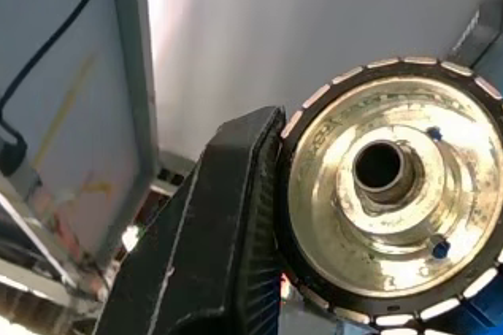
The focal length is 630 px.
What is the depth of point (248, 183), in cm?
7.6
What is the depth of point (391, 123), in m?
0.09
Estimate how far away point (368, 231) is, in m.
0.08
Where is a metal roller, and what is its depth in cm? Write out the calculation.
Location: (405, 208)
Edges: (407, 59), (407, 323)
Size in pixels = 323 - 59 = 264 px
Actual size: about 3.7 cm
Depth = focal length * actual size / size in pixels = 630 * 3.7 / 264 = 8.8 cm
